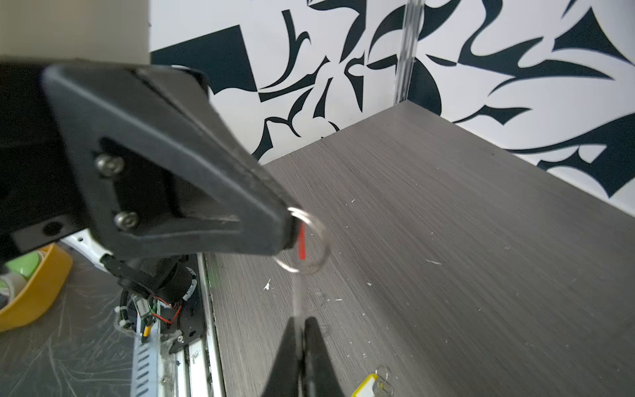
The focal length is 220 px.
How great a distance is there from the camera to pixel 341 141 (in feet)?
2.110

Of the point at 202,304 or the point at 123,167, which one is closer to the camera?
the point at 123,167

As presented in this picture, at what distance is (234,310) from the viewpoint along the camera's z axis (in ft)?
1.261

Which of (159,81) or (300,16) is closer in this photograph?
(159,81)

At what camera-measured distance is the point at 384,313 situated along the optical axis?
1.130ft

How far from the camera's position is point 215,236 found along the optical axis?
7.8 centimetres

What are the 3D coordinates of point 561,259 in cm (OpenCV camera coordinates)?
(41.2, 8.7, 35.4)

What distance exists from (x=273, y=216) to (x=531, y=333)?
42.9 centimetres

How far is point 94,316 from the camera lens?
0.412 m

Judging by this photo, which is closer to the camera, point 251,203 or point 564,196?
point 251,203

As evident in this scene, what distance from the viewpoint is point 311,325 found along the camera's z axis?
0.083 metres

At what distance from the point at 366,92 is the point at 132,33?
29.06 inches

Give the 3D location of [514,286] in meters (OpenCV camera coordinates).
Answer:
(0.325, 0.122, 0.340)

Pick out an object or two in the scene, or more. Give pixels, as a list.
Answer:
- keyring (302, 245)
- silver split ring (296, 269)

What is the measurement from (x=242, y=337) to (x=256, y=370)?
0.165 ft

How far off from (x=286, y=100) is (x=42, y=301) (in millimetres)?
666

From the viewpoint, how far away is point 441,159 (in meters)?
0.534

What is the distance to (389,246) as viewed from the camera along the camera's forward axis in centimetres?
41.2
